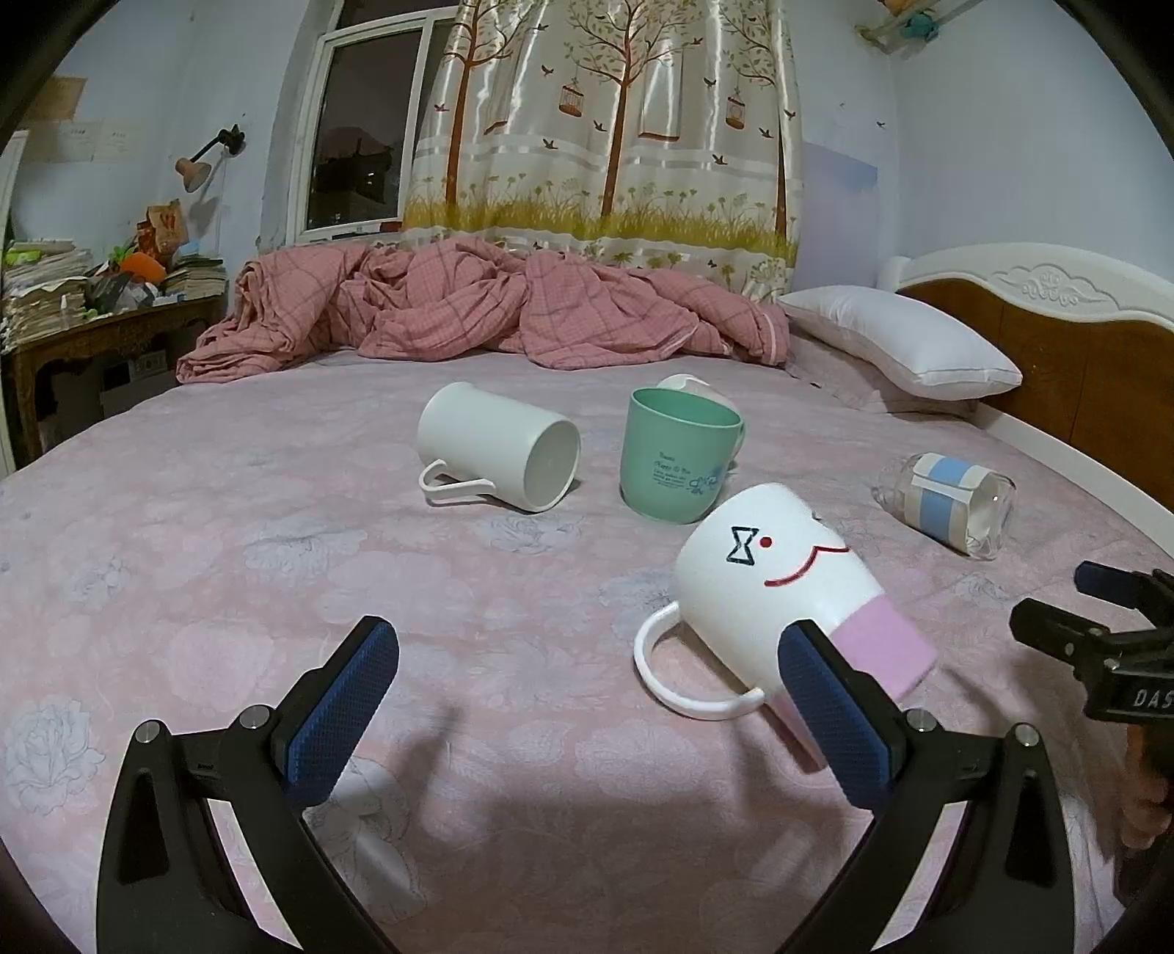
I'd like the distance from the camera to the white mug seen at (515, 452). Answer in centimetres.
Maybe 30.4 centimetres.
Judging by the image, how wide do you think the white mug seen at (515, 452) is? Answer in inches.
Approximately 2.9 inches.
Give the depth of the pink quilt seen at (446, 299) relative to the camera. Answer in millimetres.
Its depth is about 885 millimetres.
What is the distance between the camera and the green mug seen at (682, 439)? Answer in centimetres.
That's 31.0 centimetres.
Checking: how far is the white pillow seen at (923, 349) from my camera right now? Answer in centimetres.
Close to 66.5 centimetres.
